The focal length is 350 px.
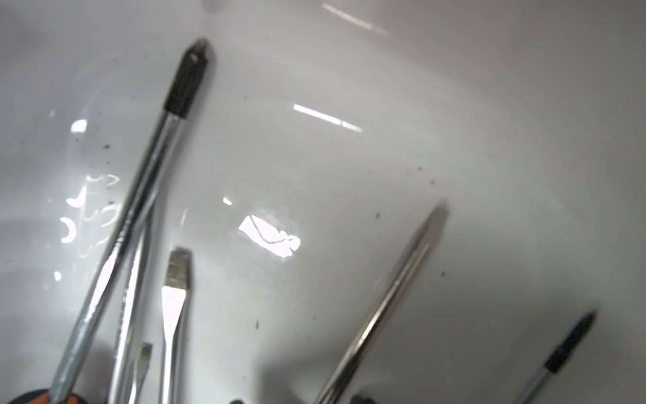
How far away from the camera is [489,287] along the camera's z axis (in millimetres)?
90

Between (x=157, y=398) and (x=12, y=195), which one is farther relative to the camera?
(x=157, y=398)

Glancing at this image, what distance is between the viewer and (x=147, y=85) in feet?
0.267

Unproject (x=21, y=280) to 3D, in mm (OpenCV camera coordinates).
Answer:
(-85, 21, 89)

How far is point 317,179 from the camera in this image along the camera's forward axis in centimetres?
8.5

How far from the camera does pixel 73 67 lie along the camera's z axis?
7.8 cm

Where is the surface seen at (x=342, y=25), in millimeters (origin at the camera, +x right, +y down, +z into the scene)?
(4, -34, 76)

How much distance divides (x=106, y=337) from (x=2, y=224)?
41 millimetres

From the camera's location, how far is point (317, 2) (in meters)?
0.076

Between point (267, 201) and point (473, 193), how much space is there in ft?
0.161

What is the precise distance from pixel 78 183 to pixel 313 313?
0.233 ft

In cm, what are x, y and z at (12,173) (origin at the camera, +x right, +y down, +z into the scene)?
(-7.7, -0.6, 8.0)

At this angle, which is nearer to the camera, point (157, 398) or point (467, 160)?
point (467, 160)

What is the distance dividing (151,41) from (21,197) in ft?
0.166

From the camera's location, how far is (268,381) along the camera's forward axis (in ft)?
0.331

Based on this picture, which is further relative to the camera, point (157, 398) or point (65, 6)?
point (157, 398)

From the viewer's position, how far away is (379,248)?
89 mm

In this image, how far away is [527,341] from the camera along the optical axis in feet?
0.305

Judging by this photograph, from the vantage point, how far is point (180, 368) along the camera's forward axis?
0.102 m

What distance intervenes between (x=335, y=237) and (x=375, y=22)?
0.046 metres

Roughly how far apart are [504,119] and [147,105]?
0.081 meters
